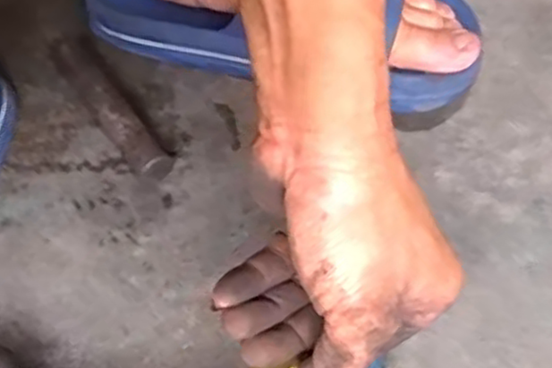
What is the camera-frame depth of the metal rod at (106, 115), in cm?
47.8
